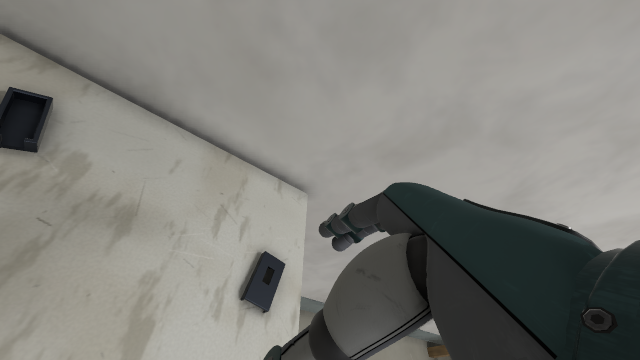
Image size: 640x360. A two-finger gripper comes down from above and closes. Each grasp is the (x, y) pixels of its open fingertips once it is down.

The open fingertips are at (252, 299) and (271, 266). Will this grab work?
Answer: No

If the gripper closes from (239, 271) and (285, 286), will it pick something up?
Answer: Yes

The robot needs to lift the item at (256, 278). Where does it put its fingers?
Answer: [[245, 270], [280, 291]]

